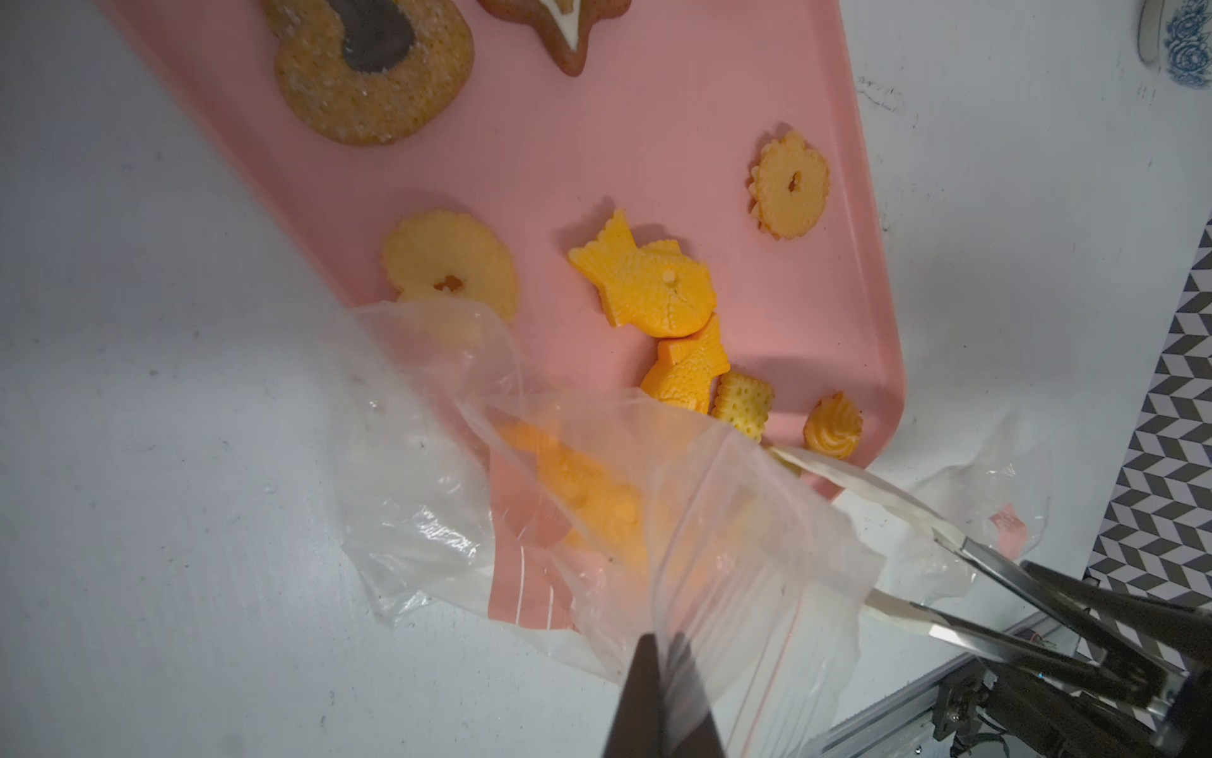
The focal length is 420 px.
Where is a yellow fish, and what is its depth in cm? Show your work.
Position in the image: (654, 288)
Edge pixels: (601, 230), (691, 333)
Size in the image = sqrt((691 - 601)^2 + (333 - 230)^2) = 137 px
Actual size: about 5.5 cm
Distance from the camera = focal length * actual size / size in the image = 420 * 5.5 / 137 = 16.9 cm
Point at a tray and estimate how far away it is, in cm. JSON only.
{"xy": [545, 148], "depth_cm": 15.3}
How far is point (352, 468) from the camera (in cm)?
14.7
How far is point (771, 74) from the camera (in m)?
0.19
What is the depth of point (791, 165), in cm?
19.6
